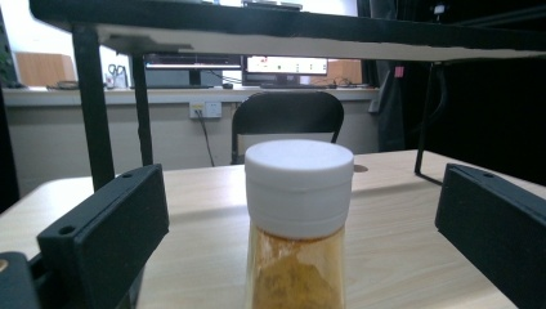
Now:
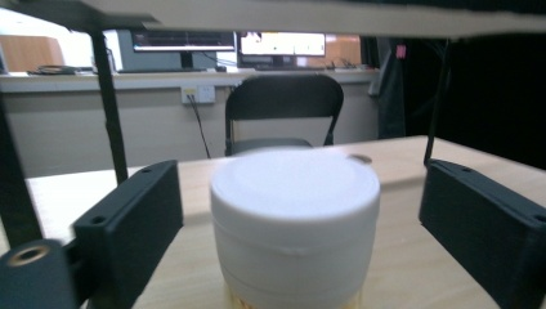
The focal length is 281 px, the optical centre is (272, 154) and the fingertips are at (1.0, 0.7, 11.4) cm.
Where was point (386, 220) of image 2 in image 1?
[377, 217]
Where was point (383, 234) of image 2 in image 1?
[373, 228]
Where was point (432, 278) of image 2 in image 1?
[412, 260]
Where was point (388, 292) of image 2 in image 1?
[373, 269]
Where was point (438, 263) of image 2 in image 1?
[419, 249]
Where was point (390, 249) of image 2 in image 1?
[379, 238]
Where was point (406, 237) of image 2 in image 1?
[393, 230]
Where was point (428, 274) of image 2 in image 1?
[409, 257]
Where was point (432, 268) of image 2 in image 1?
[413, 253]
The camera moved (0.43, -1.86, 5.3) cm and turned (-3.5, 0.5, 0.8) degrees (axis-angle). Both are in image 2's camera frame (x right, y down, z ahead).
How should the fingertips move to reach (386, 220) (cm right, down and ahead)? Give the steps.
Match in image 1: (377, 217)
Lens distortion: small
Corrected for the turn = (377, 217) rotated by (3.5, -0.5, -0.8) degrees = (374, 198)
Parallax in y = 198 − 220 = -22 px
Pixels from centre = 198 − 154 = 44 px
Depth = (focal length × move down − pixels from centre × move ahead) ÷ parallax = (281 × (-1.86) − 44 × 5.3) ÷ (-22) = (-522.66 − 233.2) ÷ (-22) = -755.86 ÷ (-22) = 34.4 cm
Right of the camera = (x − centre x) × depth ÷ focal length = (386 − 272) × 34.4 ÷ 281 = 14.0 cm
Down from the camera = (y − centre y) × depth ÷ focal length = (220 − 154) × 34.4 ÷ 281 = 8.1 cm
Offset = (right, down, depth) − fingertips = (14.0, 8.1, 34.4) − (1.0, 0.7, 11.4) = (13.0, 7.4, 23.0) cm
Between the fingers? no
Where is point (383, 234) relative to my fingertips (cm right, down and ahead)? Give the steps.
Match in image 1: (373, 228)
Lens distortion: small
Corrected for the turn = (373, 228) rotated by (3.5, -0.5, -0.8) degrees = (370, 208)
Parallax in y = 208 − 234 = -26 px
Pixels from centre = 208 − 154 = 54 px
Depth = (focal length × move down − pixels from centre × move ahead) ÷ parallax = (281 × (-1.86) − 54 × 5.3) ÷ (-26) = (-522.66 − 286.2) ÷ (-26) = -808.86 ÷ (-26) = 31.1 cm
Right of the camera = (x − centre x) × depth ÷ focal length = (383 − 272) × 31.1 ÷ 281 = 12.3 cm
Down from the camera = (y − centre y) × depth ÷ focal length = (234 − 154) × 31.1 ÷ 281 = 8.9 cm
Offset = (right, down, depth) − fingertips = (12.3, 8.9, 31.1) − (1.0, 0.7, 11.4) = (11.3, 8.2, 19.7) cm
Between the fingers? no
